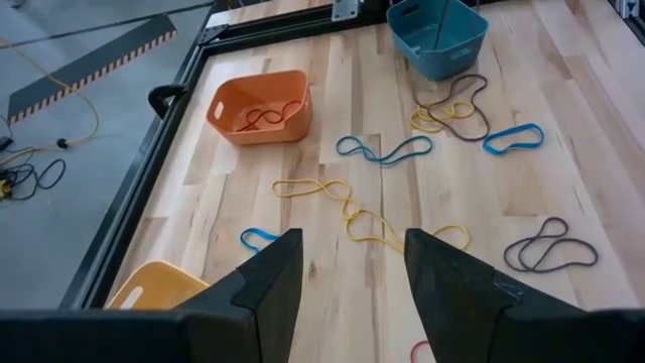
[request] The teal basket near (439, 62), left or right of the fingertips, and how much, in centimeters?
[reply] Right by 15.2cm.
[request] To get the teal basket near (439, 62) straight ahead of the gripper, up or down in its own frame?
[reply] Up.
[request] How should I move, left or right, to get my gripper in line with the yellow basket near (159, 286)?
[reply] Left.
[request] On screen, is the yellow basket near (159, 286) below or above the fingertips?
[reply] Below.
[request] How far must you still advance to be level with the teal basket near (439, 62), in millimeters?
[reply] 399mm.
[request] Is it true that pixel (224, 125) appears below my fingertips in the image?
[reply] No.
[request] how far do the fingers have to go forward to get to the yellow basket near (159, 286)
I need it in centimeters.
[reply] 22.1cm.
